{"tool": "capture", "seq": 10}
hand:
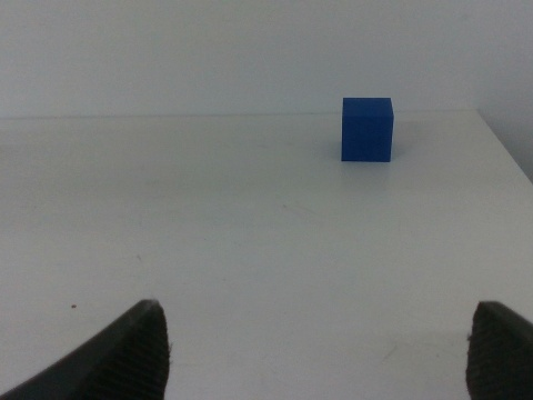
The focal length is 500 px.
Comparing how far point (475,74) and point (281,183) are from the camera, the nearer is point (281,183).
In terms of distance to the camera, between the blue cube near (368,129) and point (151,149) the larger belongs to point (151,149).
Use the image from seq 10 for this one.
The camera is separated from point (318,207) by 44.2 cm.
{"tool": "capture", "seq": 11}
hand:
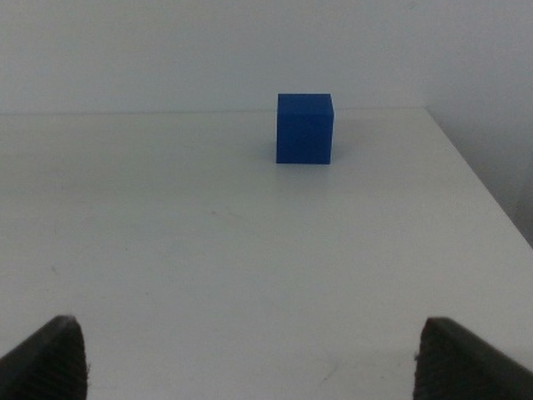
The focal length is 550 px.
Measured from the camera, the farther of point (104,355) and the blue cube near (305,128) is the blue cube near (305,128).
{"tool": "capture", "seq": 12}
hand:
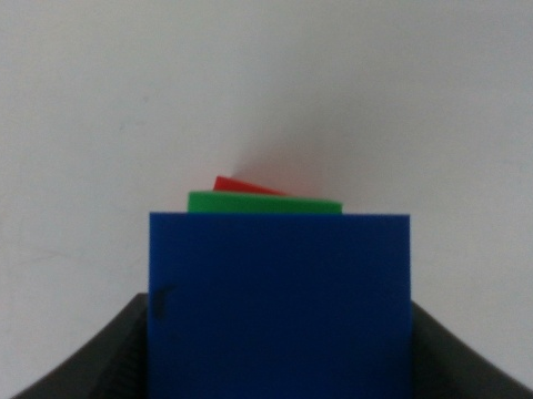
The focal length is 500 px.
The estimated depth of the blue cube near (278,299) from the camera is 9.9 cm.
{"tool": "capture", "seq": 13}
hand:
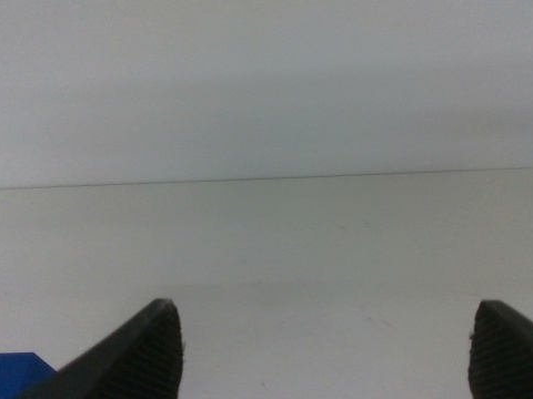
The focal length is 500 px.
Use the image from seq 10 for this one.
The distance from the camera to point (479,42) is 58.6 cm.
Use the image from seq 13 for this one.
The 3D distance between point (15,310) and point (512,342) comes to 64.1 cm.
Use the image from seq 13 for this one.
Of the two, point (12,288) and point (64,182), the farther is point (64,182).
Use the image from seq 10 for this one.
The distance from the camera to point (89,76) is 64.0 cm.
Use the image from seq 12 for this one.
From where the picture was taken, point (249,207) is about 23.5 cm away.
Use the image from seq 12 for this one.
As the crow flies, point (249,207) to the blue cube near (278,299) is 13.7 cm.
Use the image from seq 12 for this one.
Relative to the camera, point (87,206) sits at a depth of 26.1 cm.
